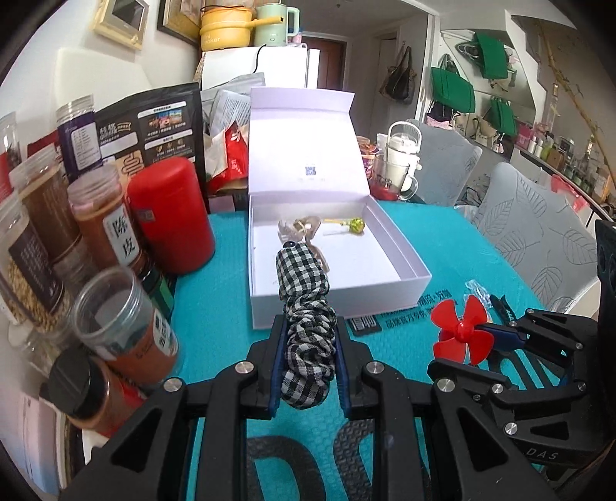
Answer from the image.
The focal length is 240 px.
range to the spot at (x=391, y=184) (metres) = 0.510
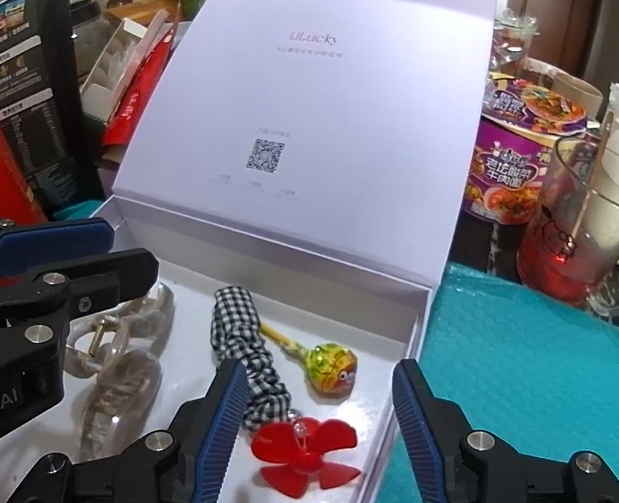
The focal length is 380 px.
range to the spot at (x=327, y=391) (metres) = 0.188
